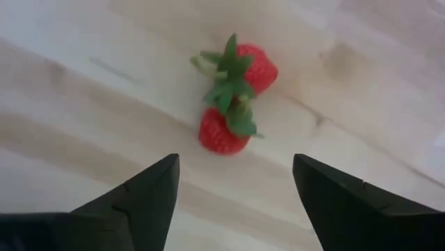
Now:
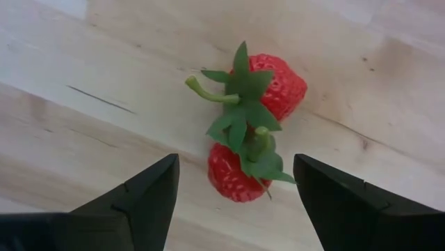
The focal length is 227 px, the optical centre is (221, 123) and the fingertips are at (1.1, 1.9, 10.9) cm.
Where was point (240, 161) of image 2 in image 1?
[226, 122]
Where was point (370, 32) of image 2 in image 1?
[325, 35]
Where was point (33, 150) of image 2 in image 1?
[47, 111]
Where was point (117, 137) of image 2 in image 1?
[122, 103]
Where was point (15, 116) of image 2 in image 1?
[36, 81]
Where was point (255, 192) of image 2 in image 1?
[236, 146]
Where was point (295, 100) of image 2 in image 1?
[269, 79]
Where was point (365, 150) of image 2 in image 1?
[318, 126]
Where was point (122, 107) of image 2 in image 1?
[129, 78]
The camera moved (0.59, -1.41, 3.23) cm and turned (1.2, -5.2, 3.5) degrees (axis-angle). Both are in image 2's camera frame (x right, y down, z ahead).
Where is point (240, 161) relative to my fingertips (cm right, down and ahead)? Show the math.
Match in image 1: (226, 122)
Lens distortion: small
With the camera's turn undone = (226, 122) rotated by (-1.2, 5.2, -3.5) degrees = (247, 126)
Disparity in y = 126 - 161 = -35 px
Pixels from centre = 126 - 123 = 3 px
Depth = (focal length · move down - pixels from centre · move ahead) / disparity = (227 · (-1.41) - 3 · 3.23) / (-35) = (-320.07 - 9.69) / (-35) = -329.76 / (-35) = 9.4 cm
Right of the camera = (x - centre x) · depth / focal length = (240 - 221) · 9.4 / 227 = 0.8 cm
Down from the camera = (y - centre y) · depth / focal length = (161 - 123) · 9.4 / 227 = 1.6 cm
From the fingertips = (right, down, depth) - fingertips = (0.8, 1.6, 9.4) - (1.1, 1.9, 10.9) = (-0.3, -0.3, -1.5) cm
If I closed now, would that point be between the fingertips? yes
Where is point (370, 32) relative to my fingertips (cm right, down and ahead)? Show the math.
Match in image 1: (325, 35)
Lens distortion: small
With the camera's turn undone = (325, 35) rotated by (-1.2, 5.2, -3.5) degrees = (344, 29)
Disparity in x = 344 - 370 = -26 px
Pixels from centre = 344 - 221 = 123 px
Depth = (focal length · move right - pixels from centre · move ahead) / disparity = (227 · 0.59 - 123 · 3.23) / (-26) = (133.93 - 397.29) / (-26) = -263.36 / (-26) = 10.1 cm
Right of the camera = (x - centre x) · depth / focal length = (370 - 221) · 10.1 / 227 = 6.6 cm
Down from the camera = (y - centre y) · depth / focal length = (32 - 123) · 10.1 / 227 = -4.0 cm
From the fingertips = (right, down, depth) - fingertips = (6.6, -4.0, 10.1) - (1.1, 1.9, 10.9) = (5.5, -5.9, -0.8) cm
If I closed now, would that point be between the fingertips? no
